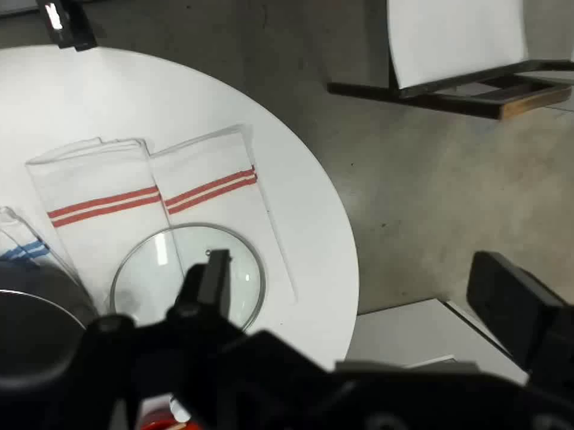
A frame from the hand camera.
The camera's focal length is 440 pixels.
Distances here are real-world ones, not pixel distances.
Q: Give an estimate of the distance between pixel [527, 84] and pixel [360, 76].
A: 19.1 in.
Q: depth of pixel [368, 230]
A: 63.1 in.
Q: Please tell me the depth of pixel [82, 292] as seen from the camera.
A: 24.5 in.
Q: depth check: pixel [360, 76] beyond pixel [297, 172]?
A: Yes.
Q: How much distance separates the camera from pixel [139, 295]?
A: 26.5 in.
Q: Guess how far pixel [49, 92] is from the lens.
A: 21.3 in.
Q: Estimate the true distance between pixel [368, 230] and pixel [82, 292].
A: 45.0 in.
